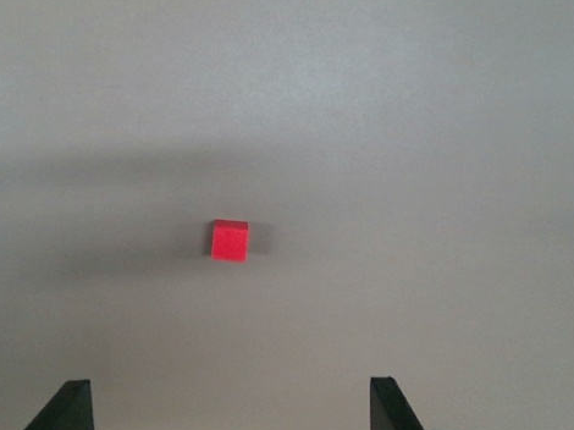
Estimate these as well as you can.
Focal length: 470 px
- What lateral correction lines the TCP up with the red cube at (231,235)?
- 1.9 centimeters left
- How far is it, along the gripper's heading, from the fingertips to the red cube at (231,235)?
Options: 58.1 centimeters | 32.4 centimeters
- 32.4 centimeters
